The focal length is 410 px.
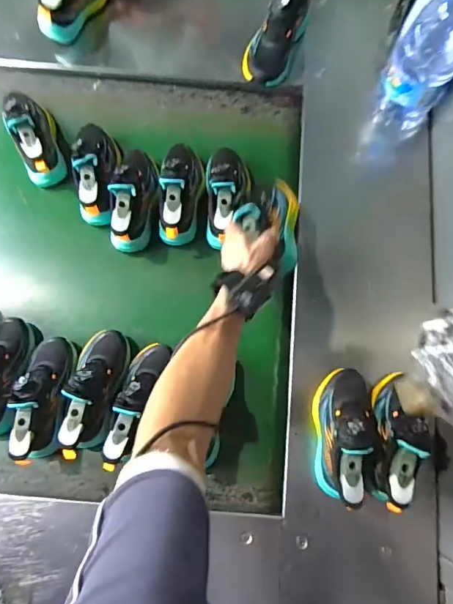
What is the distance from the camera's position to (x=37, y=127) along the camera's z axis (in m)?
0.747

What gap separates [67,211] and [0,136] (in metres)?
0.169

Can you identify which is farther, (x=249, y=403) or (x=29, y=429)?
(x=249, y=403)

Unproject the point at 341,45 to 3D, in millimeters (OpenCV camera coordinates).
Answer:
(314, -696, 1155)

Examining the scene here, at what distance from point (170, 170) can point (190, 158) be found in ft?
0.316

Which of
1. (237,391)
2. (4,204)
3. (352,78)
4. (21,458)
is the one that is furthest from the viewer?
(352,78)

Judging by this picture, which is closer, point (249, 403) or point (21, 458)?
point (21, 458)

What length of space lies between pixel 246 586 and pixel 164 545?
1.514 ft

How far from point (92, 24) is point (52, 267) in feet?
1.646

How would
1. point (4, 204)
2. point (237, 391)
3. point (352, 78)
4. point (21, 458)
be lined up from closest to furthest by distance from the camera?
point (21, 458), point (237, 391), point (4, 204), point (352, 78)

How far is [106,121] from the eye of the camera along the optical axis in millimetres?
820

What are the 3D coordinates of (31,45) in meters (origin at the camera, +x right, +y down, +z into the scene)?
(-0.391, -0.514, 0.861)

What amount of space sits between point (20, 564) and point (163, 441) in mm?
480

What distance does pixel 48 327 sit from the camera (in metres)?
0.752

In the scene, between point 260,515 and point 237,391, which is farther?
point 237,391

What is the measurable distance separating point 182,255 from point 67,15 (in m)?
0.488

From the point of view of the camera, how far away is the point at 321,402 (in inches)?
25.34

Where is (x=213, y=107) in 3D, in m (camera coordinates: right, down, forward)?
(-0.025, -0.385, 0.843)

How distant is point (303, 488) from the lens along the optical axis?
63.7 centimetres

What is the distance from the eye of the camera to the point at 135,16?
3.074ft

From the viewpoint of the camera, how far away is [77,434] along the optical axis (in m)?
0.610

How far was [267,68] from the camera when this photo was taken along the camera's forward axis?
0.783 m

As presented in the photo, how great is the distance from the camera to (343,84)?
119.7 cm
